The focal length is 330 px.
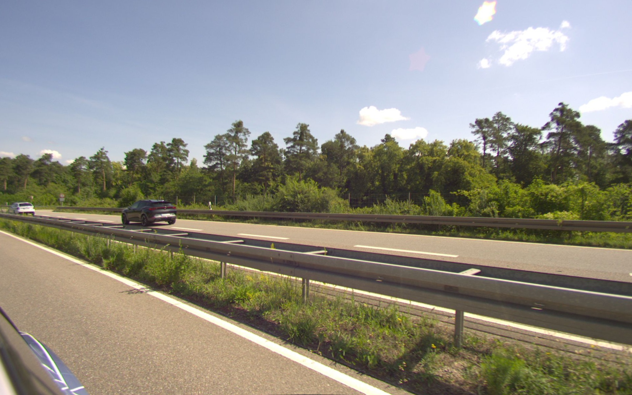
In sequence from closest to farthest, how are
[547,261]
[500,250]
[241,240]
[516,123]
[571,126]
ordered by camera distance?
1. [547,261]
2. [500,250]
3. [241,240]
4. [571,126]
5. [516,123]

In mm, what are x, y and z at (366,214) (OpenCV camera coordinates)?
(2630, 832, 15482)

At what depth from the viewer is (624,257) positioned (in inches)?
286

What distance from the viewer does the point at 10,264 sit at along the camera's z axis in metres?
8.02

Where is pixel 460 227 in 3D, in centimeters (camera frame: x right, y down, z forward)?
(573, 117, 1257)

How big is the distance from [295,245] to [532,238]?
24.3 feet

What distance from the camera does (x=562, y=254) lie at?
7703mm

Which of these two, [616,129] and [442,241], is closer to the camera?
[442,241]

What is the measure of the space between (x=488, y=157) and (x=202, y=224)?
2541 inches

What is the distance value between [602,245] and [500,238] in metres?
2.51

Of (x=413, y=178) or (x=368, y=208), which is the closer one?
(x=368, y=208)

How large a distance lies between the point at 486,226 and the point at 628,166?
7014 centimetres

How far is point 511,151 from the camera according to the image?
71.1 m

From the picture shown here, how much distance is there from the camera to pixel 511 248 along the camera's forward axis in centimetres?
877

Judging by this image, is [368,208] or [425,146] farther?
[425,146]

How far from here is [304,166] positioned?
6704cm

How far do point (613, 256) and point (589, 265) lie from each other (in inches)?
65.7

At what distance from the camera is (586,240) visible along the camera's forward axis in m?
9.49

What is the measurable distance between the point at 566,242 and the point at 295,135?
66.5m

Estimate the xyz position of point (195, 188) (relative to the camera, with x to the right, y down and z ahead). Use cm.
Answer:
(-2554, -172, 7242)

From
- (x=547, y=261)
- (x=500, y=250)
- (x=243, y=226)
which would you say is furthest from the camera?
(x=243, y=226)

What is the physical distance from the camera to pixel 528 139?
2832 inches

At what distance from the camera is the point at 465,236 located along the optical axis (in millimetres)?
11554
